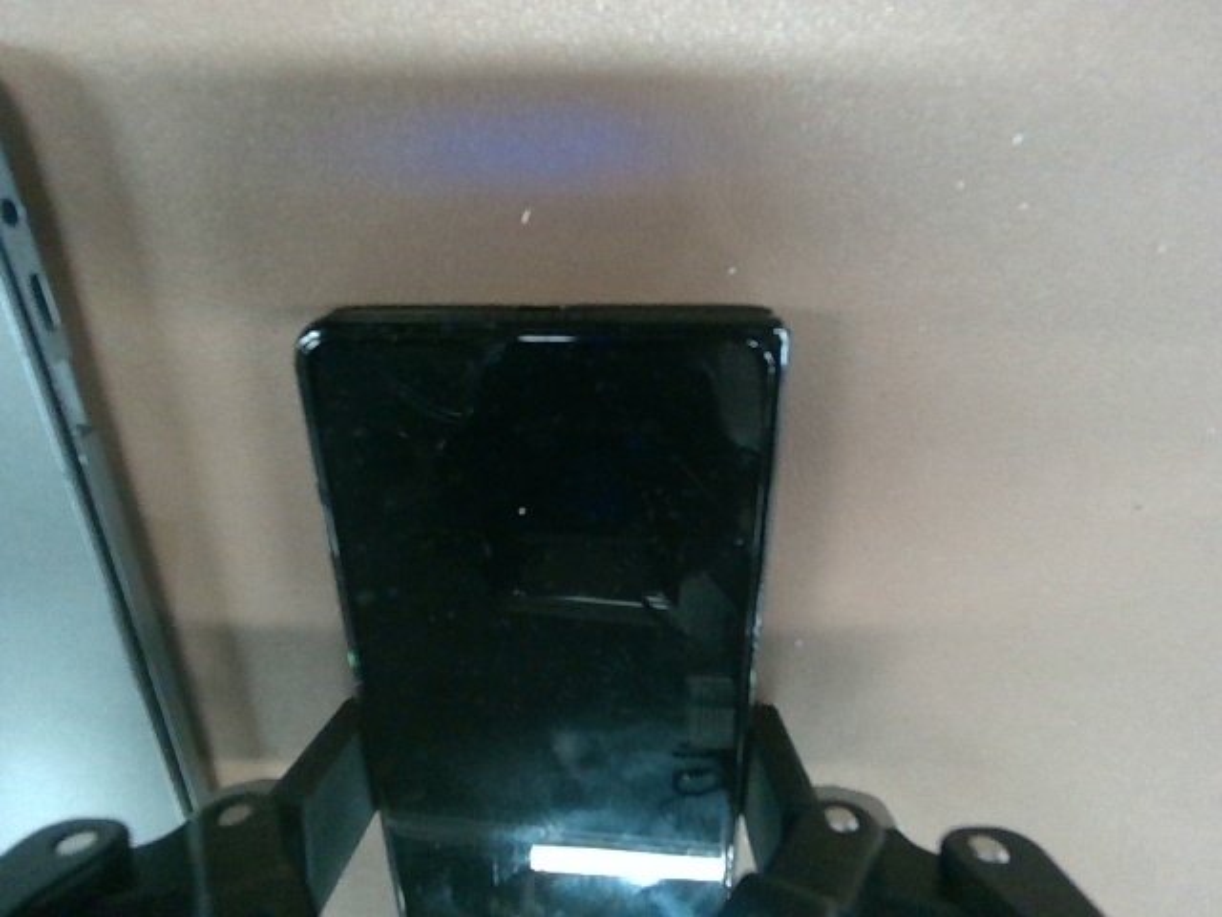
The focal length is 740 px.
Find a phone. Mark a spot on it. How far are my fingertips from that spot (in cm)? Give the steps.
Where the fingertips would meet: at (567, 730), depth ≈ 16.4 cm
Phone: at (545, 478), depth ≈ 11.4 cm
Ahead = object depth - fingertip depth = 11.4 - 16.4 = -5.0 cm
Right of the fingertips ≈ 0.0 cm
Down from the fingertips ≈ -5.7 cm
Total distance = √(ahead² + right² + down²) = √((-5.0)² + 0.0² + (-5.7)²) = 7.6 cm
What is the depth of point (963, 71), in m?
0.098
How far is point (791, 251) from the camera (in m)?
0.108
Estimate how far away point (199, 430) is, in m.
0.121
